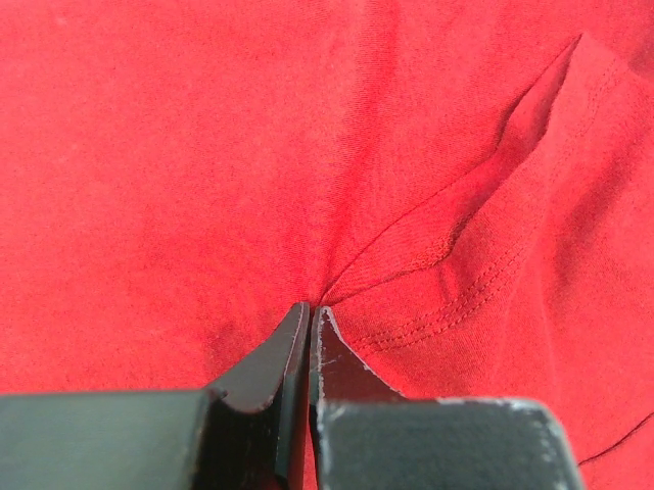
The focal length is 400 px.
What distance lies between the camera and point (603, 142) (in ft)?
0.556

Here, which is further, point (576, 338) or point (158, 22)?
point (576, 338)

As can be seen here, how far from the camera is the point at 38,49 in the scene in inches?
5.57

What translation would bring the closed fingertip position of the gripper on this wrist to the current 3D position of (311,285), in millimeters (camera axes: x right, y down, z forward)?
(0, -10, 6)

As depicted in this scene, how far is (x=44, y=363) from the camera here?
145mm

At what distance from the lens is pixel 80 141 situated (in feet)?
0.474

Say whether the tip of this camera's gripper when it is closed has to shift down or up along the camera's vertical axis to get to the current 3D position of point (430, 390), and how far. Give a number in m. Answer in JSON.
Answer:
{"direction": "down", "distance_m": 0.031}

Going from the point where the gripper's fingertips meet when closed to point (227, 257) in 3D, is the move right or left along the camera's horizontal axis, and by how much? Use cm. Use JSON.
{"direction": "left", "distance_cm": 3.3}

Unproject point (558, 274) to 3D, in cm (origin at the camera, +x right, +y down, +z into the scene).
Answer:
(9.5, 1.1, 16.7)

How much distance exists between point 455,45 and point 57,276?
7.14 inches

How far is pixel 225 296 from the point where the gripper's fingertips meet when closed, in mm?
35

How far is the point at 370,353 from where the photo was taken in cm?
15.0

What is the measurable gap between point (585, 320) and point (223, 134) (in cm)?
16.7

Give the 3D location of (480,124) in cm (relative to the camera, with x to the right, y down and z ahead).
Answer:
(6.1, -5.2, 16.5)

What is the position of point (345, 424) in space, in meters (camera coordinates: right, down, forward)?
(0.001, 0.014, 0.032)

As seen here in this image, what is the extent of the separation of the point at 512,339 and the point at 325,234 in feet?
0.280

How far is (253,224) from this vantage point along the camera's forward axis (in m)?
0.153

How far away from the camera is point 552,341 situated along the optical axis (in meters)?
0.166

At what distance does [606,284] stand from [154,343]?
18.6 cm

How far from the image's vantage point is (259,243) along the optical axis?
15.3cm

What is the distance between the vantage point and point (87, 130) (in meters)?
0.145

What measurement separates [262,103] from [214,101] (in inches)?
0.72

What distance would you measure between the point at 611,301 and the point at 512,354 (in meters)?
0.052
